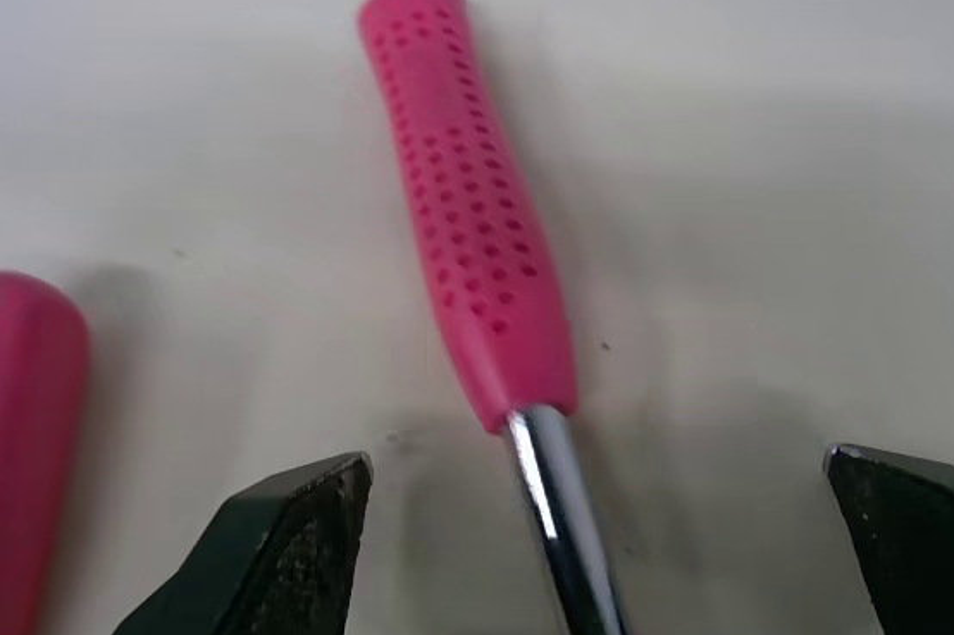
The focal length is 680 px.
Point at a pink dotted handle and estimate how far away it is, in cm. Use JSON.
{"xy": [489, 269], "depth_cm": 11.1}
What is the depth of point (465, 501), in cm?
10.6
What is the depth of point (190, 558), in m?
0.066
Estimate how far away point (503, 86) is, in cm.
14.1
